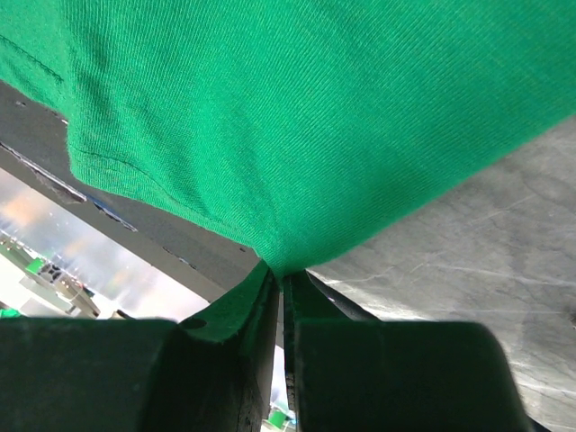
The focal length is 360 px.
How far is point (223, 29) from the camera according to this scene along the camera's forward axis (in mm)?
76

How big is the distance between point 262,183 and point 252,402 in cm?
5.9

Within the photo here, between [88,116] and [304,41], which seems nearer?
[304,41]

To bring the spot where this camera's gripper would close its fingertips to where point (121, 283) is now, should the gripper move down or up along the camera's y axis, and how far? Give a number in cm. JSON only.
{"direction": "down", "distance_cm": 5.9}

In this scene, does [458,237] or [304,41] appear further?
[458,237]

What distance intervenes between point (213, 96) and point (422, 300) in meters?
0.098

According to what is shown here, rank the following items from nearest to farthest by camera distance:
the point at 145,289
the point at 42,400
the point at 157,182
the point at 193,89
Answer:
the point at 42,400 < the point at 193,89 < the point at 157,182 < the point at 145,289

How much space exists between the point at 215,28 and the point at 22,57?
8.6 cm

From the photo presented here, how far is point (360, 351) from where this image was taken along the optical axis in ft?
0.104

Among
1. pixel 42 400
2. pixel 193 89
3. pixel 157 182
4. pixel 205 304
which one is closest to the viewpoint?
pixel 42 400

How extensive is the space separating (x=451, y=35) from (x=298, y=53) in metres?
0.028

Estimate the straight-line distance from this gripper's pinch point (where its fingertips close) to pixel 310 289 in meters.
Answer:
0.050

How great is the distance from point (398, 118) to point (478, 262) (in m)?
0.053

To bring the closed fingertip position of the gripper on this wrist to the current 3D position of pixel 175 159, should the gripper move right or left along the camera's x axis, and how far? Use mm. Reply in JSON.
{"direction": "left", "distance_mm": 32}

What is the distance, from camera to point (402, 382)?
0.030 metres

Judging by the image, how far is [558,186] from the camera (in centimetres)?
7.1

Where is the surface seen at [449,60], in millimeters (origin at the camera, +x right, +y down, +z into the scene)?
(26, -26, 60)

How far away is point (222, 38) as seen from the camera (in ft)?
0.253

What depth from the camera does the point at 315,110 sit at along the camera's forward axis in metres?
0.078

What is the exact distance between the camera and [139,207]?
0.604 ft

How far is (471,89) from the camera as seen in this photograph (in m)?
0.062

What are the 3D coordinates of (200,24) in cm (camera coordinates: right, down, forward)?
(-2.1, -4.2, 7.7)

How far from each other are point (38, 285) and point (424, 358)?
98.5 centimetres

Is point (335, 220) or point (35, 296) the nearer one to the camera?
point (335, 220)

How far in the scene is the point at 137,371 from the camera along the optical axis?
0.034 metres

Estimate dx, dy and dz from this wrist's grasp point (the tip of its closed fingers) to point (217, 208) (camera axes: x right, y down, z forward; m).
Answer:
(-0.021, -0.020, -0.030)

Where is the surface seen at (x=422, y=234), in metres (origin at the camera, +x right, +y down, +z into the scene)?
(0.037, 0.006, 0.101)
